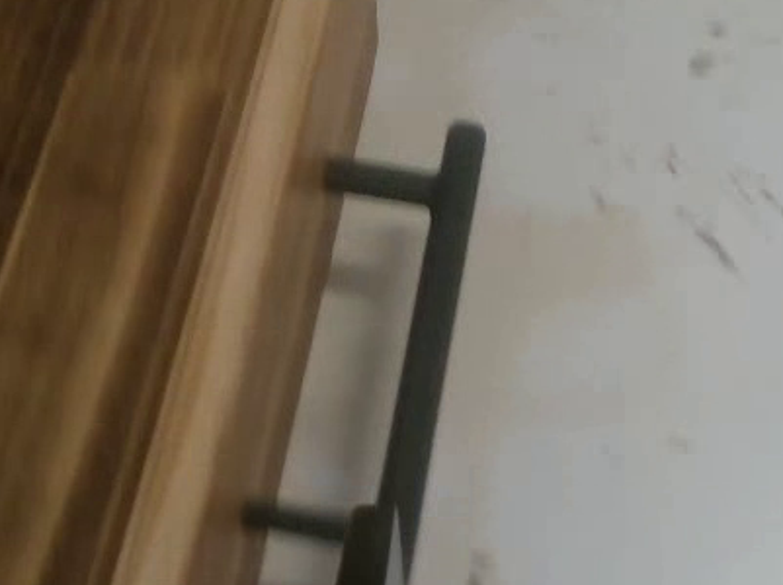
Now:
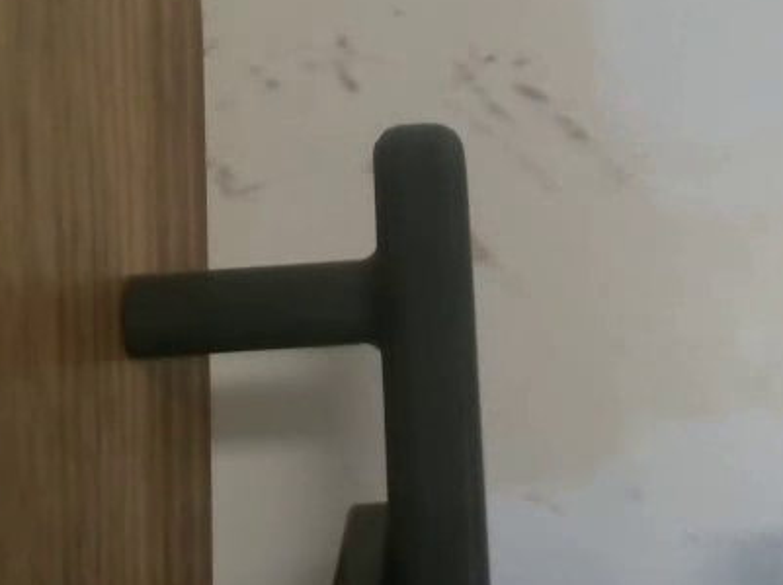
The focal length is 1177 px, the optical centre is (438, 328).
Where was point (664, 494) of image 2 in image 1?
out of view
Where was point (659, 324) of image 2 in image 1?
out of view
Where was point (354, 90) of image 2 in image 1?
[676, 174]
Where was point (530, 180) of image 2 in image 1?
[763, 236]
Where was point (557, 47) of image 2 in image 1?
out of view
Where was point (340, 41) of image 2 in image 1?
[673, 149]
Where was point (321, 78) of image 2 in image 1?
[660, 165]
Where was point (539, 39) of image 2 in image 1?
[778, 171]
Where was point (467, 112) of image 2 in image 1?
[734, 197]
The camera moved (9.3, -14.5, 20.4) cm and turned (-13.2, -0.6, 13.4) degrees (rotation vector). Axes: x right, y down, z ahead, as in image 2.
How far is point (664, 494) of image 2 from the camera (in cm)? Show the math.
Match in image 1: out of view, so can't triangulate
Depth ≈ 24.3 cm
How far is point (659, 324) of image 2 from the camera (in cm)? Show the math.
Match in image 1: out of view, so can't triangulate
Depth ≈ 24.9 cm
